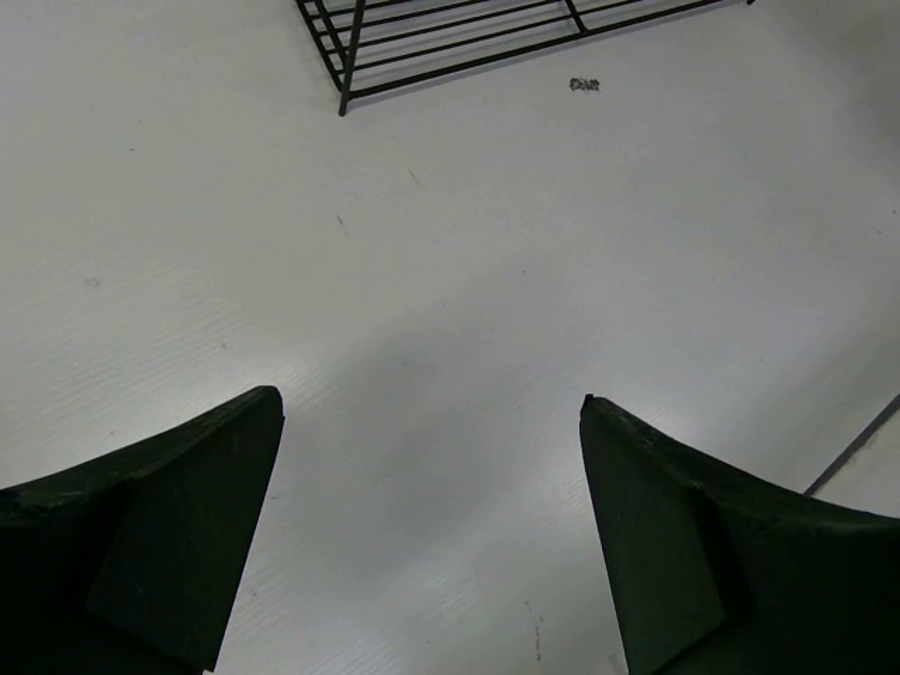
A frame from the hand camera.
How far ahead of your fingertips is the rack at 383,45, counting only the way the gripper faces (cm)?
34.1 cm along the approach axis.
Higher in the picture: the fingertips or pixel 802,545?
The fingertips are higher in the picture.
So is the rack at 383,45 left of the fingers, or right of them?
Hmm, left.
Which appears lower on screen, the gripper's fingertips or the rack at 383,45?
In the image, the gripper's fingertips appear lower than the rack at 383,45.
